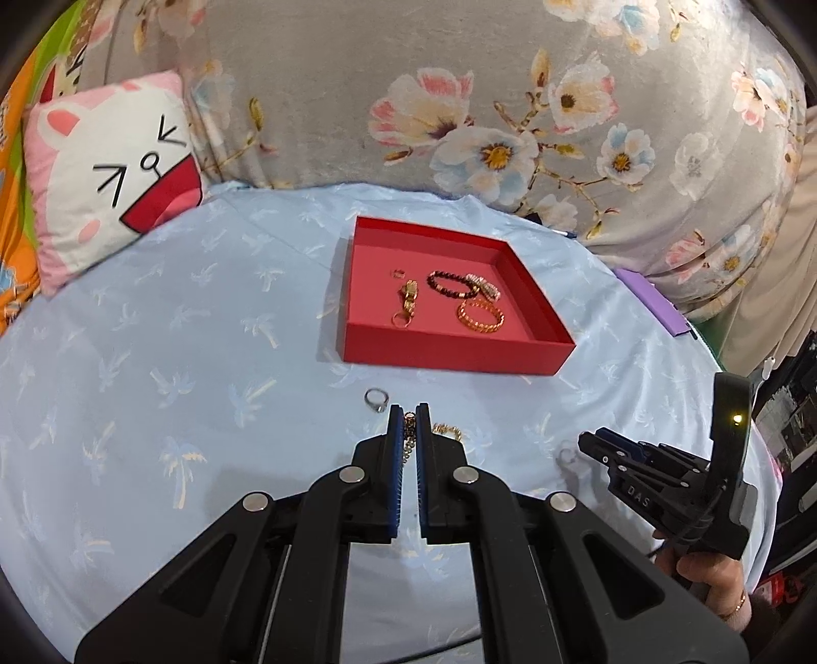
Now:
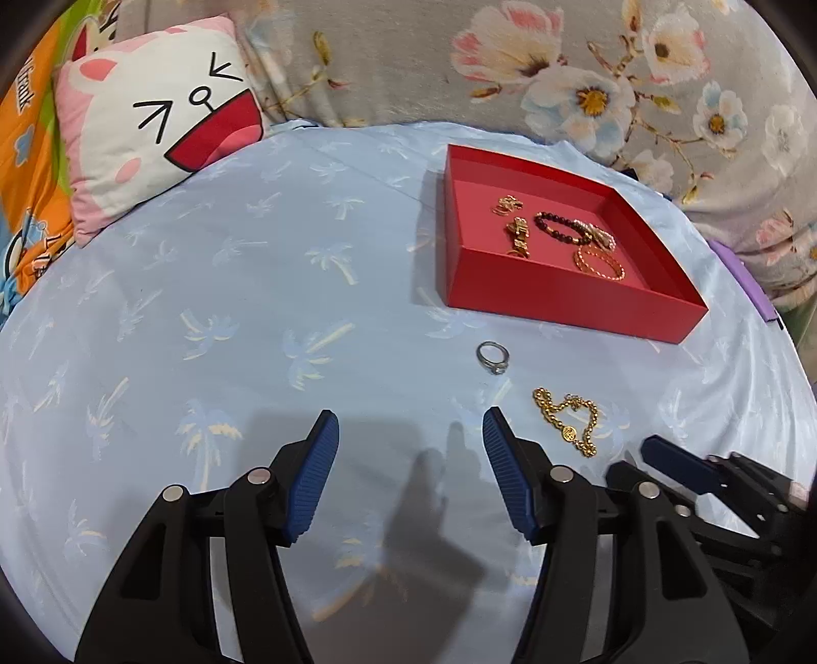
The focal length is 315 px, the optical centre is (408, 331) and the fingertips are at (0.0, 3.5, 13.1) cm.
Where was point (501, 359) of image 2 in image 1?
[383, 400]
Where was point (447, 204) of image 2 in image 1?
[350, 274]
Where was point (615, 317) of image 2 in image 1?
[484, 361]
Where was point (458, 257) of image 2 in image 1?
[346, 330]
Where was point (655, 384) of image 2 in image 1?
[522, 411]
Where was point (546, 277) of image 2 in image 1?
[419, 339]
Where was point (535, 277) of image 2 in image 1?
[410, 339]
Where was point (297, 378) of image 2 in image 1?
[240, 420]
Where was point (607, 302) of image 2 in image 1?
[471, 352]
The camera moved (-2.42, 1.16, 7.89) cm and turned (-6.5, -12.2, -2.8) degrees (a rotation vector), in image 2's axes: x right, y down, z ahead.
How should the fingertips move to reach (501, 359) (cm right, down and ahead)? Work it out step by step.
In image 1: (383, 400)
Lens distortion: too large to triangulate
Depth ≈ 18.8 cm
Right of the camera ≈ 5.8 cm
Down from the camera ≈ 1.7 cm
Offset = (right, down, depth) - fingertips = (5.8, 1.7, 18.8) - (0.0, 3.5, 13.1) = (5.8, -1.8, 5.7) cm
Between the fingers? no
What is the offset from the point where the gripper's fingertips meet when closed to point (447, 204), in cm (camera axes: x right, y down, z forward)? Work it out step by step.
In image 1: (350, 274)
Lens distortion: too large to triangulate
Depth ≈ 27.7 cm
Right of the camera ≈ 3.6 cm
Down from the camera ≈ -12.0 cm
Offset = (right, down, depth) - fingertips = (3.6, -12.0, 27.7) - (0.0, 3.5, 13.1) = (3.6, -15.5, 14.6) cm
Between the fingers? no
